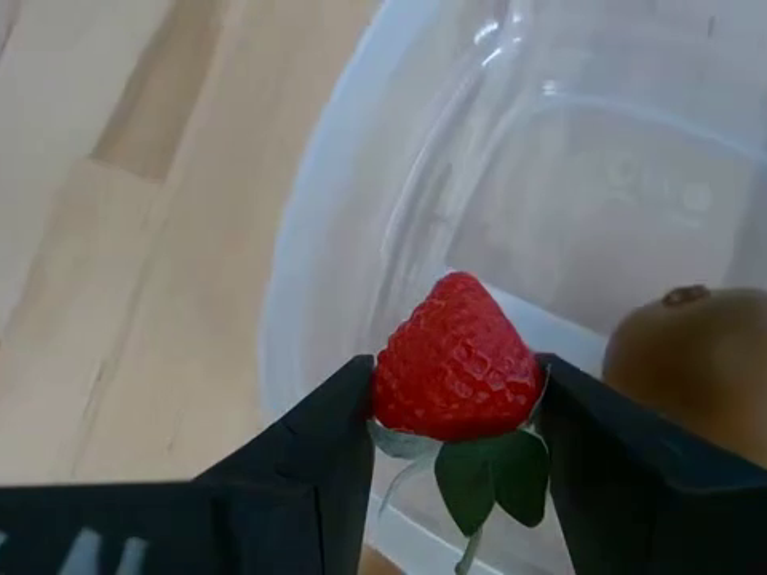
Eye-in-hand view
If you stood in front of the camera, facing it, which way, left or right, would you turn your head to look straight at the kiwi?
=> Left.
If the strawberry located at column 456, row 377 were pushed straight toward the kiwi, which way would it move from the camera's view, left or right?
=> Right.
